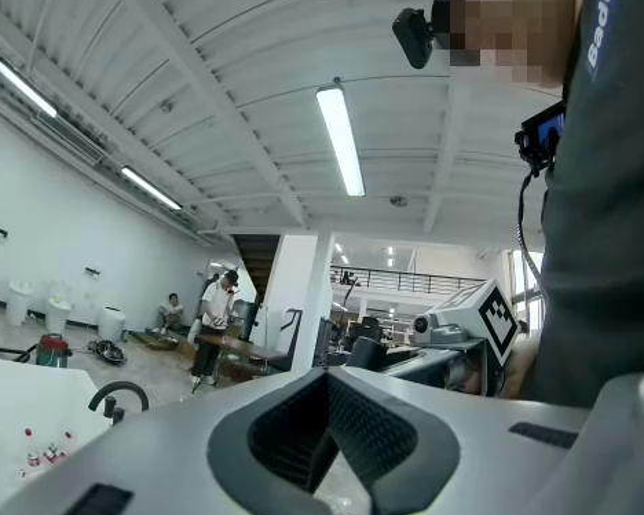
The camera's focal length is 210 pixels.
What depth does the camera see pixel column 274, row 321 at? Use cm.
approx. 361.3 cm
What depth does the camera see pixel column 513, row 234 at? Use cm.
approx. 258.2 cm
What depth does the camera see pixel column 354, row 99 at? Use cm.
approx. 157.6 cm
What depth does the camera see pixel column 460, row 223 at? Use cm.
approx. 289.4 cm
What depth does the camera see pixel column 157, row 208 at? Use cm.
approx. 386.3 cm
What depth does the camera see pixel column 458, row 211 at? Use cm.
approx. 263.6 cm
